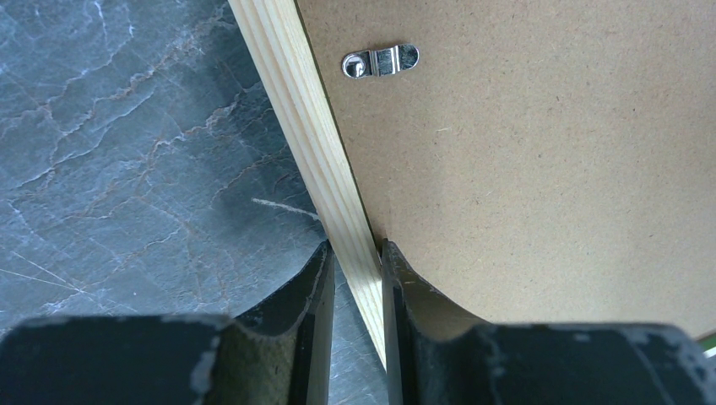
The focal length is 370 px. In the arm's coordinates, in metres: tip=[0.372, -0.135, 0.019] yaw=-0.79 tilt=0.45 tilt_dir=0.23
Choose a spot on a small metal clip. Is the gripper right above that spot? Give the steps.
Small metal clip: at (381, 62)
Where the gripper would land: (359, 249)
Gap right in the image ≈ 0.008 m
Gap up in the image ≈ 0.071 m
Image right, in the arm's axes = (cos(yaw), sin(yaw)) = (cos(-0.79), sin(-0.79)) = (0.704, -0.710)
Image up, in the arm's axes = (-sin(yaw), cos(yaw)) = (0.710, 0.704)
Move = gap right × image right + gap up × image up = 0.008 × (0.704, -0.710) + 0.071 × (0.710, 0.704) = (0.056, 0.044) m
Target = tip + move = (0.372, -0.135) + (0.056, 0.044) = (0.428, -0.091) m
Distance to move = √(0.056² + 0.044²) = 0.071 m
Lined up (within 0.02 m)? 0.071 ≥ 0.02, so no
